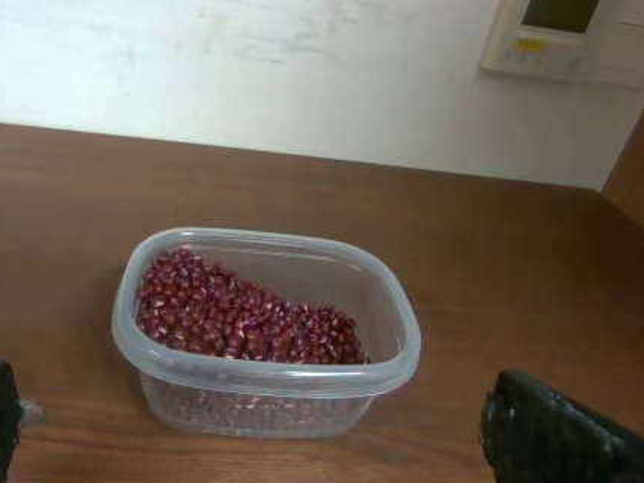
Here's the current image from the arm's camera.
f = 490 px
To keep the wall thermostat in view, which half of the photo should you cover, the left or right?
left
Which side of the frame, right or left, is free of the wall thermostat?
left
